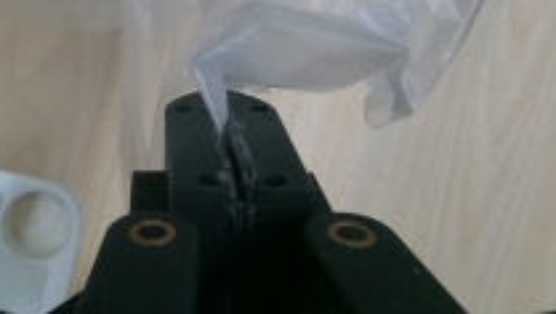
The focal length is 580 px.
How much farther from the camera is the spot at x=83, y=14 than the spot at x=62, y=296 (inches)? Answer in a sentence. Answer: It's 3.0 in deeper.
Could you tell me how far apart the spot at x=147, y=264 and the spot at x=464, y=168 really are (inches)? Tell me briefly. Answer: approx 7.8 in
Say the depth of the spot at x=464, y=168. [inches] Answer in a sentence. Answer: I'd say 9.6 in.
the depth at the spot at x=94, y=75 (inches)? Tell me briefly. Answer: Around 8.0 in.
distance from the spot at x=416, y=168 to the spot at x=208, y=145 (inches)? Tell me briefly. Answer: ~6.2 in
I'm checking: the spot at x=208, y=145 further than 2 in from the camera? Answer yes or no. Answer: yes
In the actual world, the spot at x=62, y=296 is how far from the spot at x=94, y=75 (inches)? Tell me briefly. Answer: Estimated: 4.0 in.
